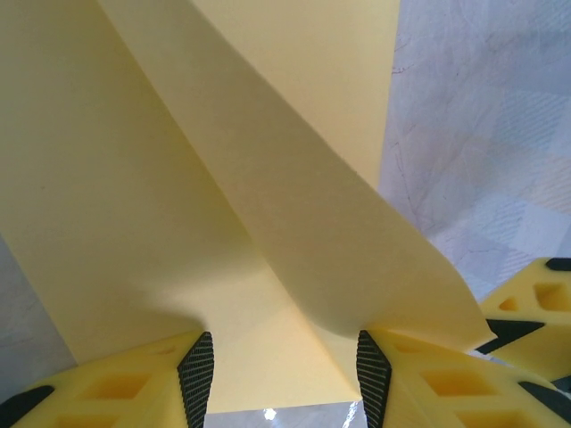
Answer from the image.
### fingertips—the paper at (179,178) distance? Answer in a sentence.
I estimate 5 cm.

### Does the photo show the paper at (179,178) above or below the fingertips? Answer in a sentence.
The paper at (179,178) appears above the fingertips in the photo.

